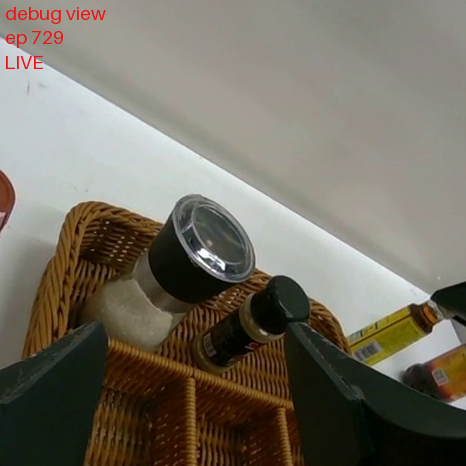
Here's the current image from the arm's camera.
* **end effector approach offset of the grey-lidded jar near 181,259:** 0.09 meters
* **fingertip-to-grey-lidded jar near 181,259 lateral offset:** 0.01 meters left
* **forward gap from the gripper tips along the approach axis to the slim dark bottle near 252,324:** 0.11 meters
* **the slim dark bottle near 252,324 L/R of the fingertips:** right
